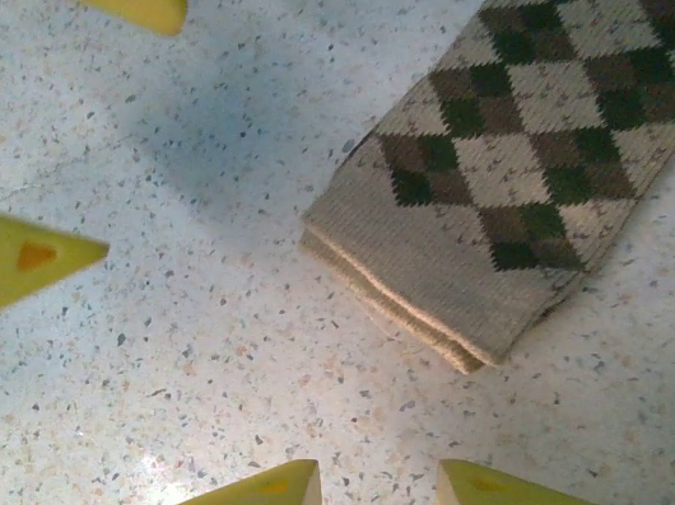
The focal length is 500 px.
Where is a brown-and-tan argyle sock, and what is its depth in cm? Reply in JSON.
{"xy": [492, 187], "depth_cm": 15.1}
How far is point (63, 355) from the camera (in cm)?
18.0
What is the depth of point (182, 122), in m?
0.190
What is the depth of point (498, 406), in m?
0.146
